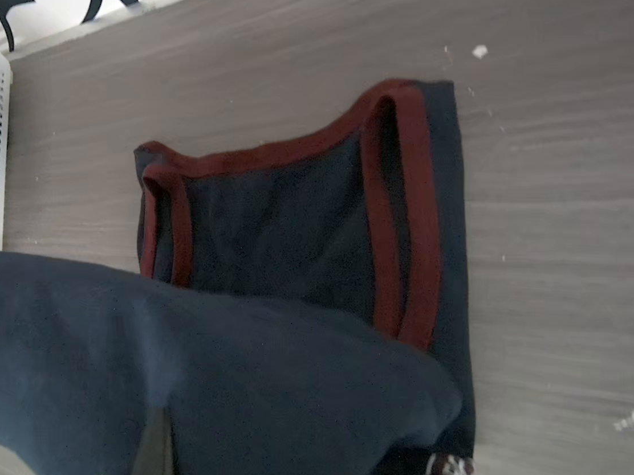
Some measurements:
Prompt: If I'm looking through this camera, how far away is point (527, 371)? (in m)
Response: Around 0.254 m.

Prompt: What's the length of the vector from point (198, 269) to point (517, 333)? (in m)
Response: roughly 0.224 m

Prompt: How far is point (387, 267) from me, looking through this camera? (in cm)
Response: Point (387, 267) sits about 27.3 cm away.

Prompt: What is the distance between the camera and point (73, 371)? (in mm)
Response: 91 mm, roughly.

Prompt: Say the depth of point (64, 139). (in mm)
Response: Estimated at 402 mm.

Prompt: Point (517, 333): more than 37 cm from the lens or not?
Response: no

